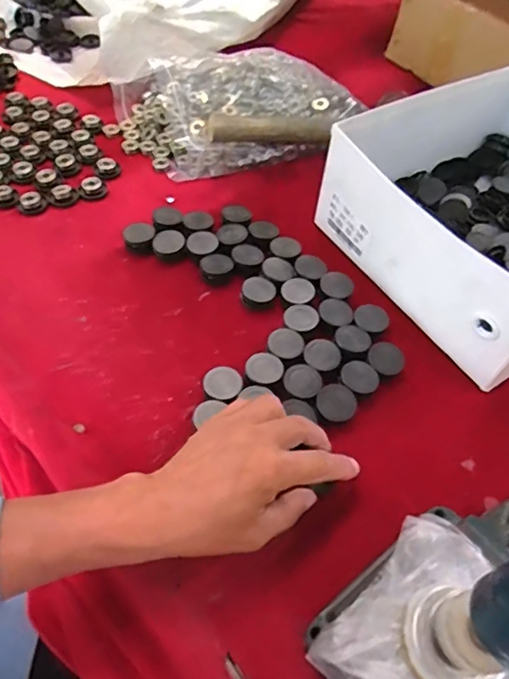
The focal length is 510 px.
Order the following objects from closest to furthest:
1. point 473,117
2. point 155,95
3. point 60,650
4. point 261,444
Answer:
1. point 261,444
2. point 60,650
3. point 473,117
4. point 155,95

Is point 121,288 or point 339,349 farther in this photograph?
point 121,288

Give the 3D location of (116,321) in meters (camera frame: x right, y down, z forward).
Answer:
(-0.132, -0.017, 0.485)

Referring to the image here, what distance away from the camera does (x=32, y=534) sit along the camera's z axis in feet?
1.012

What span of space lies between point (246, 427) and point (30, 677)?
25.7 centimetres

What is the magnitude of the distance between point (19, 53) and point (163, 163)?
36.7cm

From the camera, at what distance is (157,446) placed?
41.4 cm

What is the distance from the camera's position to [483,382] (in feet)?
1.497

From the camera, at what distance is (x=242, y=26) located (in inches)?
31.11

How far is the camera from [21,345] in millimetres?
461

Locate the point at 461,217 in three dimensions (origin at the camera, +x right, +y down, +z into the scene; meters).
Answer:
(0.234, -0.137, 0.574)

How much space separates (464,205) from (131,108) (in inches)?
17.68

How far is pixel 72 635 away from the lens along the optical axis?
40.1cm

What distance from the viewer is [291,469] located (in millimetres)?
328

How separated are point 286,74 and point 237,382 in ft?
1.429

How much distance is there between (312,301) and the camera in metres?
0.495

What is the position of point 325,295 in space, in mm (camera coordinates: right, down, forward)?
(70, -43, 499)

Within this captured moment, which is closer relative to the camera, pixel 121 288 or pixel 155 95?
pixel 121 288

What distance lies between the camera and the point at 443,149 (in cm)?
63.1

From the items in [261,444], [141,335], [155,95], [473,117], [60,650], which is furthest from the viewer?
[155,95]
